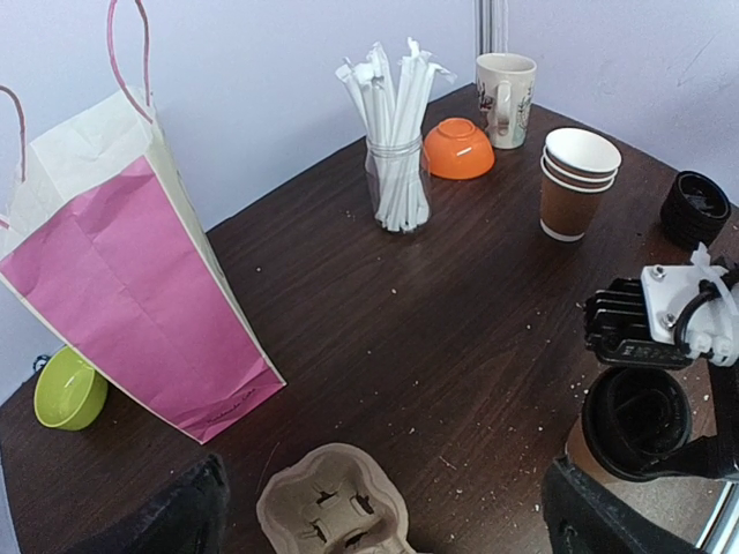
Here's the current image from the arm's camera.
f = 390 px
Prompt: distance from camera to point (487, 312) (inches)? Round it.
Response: 16 inches.

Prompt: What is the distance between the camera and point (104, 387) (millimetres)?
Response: 370 millimetres.

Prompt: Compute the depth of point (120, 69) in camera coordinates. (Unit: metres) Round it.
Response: 0.34 metres.

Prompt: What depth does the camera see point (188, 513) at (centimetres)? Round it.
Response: 7 centimetres.

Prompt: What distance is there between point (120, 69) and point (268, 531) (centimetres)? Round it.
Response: 51 centimetres.

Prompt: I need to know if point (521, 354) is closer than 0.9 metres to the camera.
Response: Yes.

